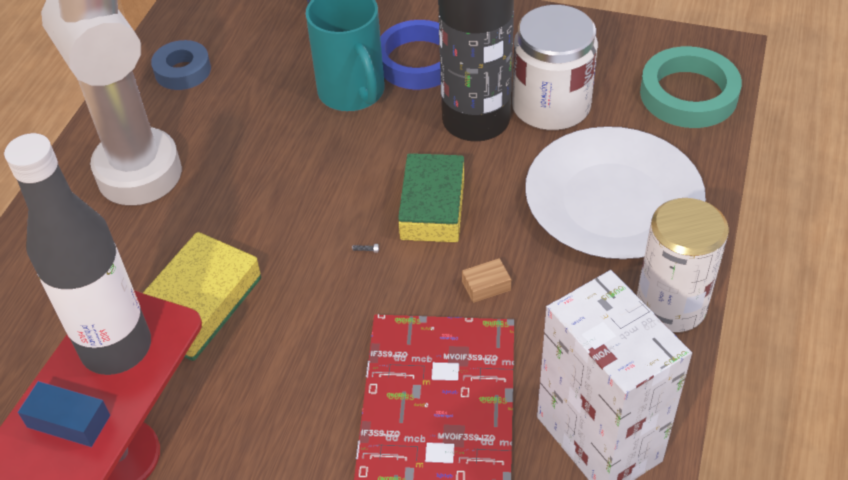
[request] Is it the can at (682, 261) or the mug at (346, 52) that's closer to the camera?
[reply] can
[request] Find the distance between the block at (486, 280) and the camera. [inches] No need to be exact. Digits only.
[reply] 41
[request] Which has the larger depth value, the bottle at (78, 263) or the point at (414, 30)?
[reply] point at (414, 30)
[request] Camera distance of the point at (162, 51), in inches? No need to be exact. Digits only.
[reply] 50
[request] Which has the larger depth value, the point at (477, 102) or the point at (588, 421)?
[reply] point at (477, 102)
[request] how far between the can at (682, 261) and the bottle at (78, 263)
[inches] No need to be exact. Digits only.
[reply] 19
